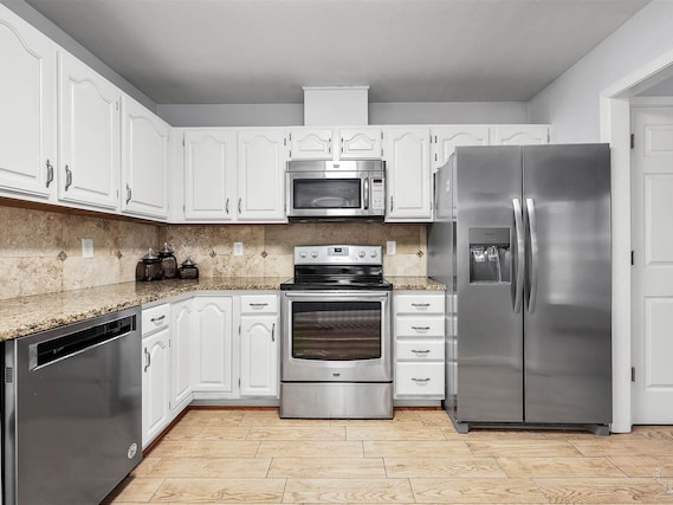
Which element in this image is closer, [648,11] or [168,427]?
[648,11]

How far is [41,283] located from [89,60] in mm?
1517

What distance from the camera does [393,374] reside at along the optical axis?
2.88m

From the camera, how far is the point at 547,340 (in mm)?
2488

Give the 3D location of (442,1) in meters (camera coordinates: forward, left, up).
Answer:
(2.17, -0.57, 1.34)

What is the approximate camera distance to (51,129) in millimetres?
1845

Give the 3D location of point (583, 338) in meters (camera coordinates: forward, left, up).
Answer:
(2.48, -1.52, -0.53)

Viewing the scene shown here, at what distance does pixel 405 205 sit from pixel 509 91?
1.35 meters

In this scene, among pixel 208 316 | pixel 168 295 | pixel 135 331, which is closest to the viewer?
pixel 135 331

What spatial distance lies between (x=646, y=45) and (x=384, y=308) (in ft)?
7.02

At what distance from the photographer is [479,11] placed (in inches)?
88.8

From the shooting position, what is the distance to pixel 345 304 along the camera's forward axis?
9.31ft

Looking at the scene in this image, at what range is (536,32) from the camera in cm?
249

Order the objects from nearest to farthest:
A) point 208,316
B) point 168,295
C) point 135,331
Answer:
point 135,331, point 168,295, point 208,316

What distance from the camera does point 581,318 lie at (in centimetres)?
248

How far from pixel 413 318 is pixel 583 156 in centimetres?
149

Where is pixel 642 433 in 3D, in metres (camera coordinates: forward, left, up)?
(2.53, -1.93, -1.14)

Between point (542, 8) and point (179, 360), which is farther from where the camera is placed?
point (179, 360)

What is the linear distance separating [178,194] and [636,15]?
10.6 feet

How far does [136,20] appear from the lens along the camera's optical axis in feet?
7.69

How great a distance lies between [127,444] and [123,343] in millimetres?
487

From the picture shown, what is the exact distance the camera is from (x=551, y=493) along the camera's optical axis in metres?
1.92

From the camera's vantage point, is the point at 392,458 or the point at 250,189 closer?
the point at 392,458
